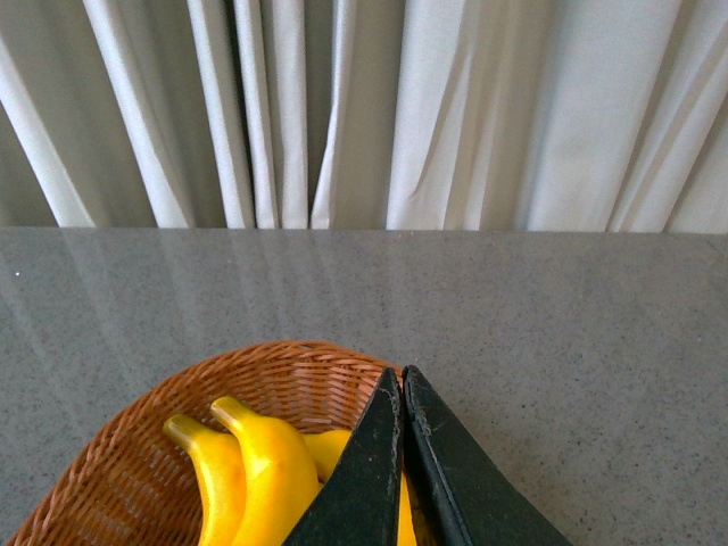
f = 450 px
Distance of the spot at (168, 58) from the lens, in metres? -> Approx. 0.52 metres
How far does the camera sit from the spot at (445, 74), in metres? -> Approx. 0.46 metres
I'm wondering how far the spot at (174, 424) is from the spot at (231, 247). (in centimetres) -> Approx. 32 centimetres
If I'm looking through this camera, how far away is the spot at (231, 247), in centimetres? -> Approx. 57 centimetres
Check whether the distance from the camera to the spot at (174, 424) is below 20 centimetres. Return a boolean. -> False
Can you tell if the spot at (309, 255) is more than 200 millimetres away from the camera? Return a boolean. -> True
